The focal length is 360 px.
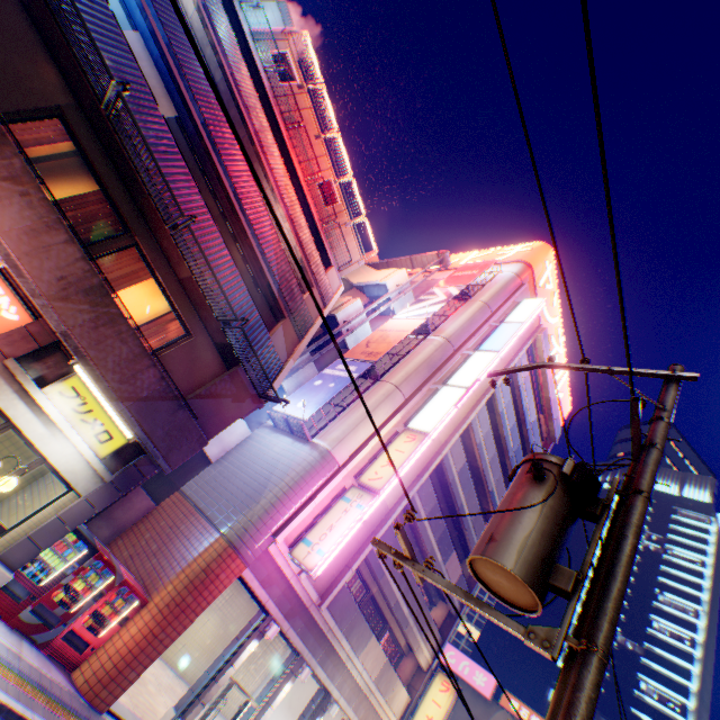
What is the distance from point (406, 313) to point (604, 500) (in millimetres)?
17757

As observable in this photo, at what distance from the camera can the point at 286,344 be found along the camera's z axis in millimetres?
12828

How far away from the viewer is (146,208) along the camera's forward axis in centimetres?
897

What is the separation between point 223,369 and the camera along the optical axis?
11.1 meters

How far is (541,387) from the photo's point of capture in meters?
27.9

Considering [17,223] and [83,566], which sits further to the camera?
[83,566]

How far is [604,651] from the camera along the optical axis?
2.99 metres

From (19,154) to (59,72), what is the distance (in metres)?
2.87

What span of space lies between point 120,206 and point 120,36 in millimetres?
3829

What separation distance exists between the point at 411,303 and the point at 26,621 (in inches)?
860

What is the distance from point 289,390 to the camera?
716 inches

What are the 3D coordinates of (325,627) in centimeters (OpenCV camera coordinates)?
(-135, 1052, 1417)

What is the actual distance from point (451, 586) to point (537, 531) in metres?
1.09

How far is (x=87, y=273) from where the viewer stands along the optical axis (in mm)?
7590

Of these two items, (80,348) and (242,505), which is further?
(242,505)

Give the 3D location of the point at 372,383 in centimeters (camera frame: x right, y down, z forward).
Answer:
(61, 109, 1708)

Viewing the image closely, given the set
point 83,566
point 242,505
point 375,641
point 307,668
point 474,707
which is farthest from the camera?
point 474,707

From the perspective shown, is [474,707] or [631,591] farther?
[631,591]

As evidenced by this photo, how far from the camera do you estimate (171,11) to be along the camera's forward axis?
1061 cm

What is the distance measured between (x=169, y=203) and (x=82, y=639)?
11.2m

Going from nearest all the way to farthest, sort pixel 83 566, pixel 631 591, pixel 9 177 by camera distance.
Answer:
1. pixel 9 177
2. pixel 83 566
3. pixel 631 591

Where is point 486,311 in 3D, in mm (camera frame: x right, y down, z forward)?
(7520, -2908, 21391)

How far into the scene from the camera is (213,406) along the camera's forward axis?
32.0 feet
